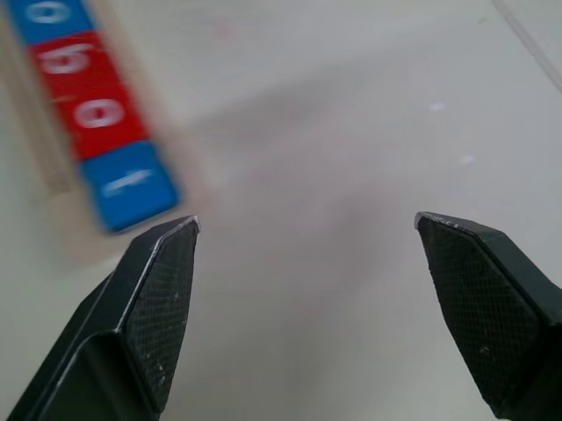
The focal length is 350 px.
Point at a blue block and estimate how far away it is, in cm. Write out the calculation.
Position in the image: (132, 188)
Edges: (94, 199), (165, 170)
Size in pixels = √((165 - 94)² + (199 - 170)²) = 77 px
Physical size ≈ 3.0 cm
Distance = focal length × physical size / size in pixels = 350 × 3.0 / 77 = 13.6 cm
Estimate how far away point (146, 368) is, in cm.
6.2
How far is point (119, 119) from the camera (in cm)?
15.0
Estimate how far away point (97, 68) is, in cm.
15.6
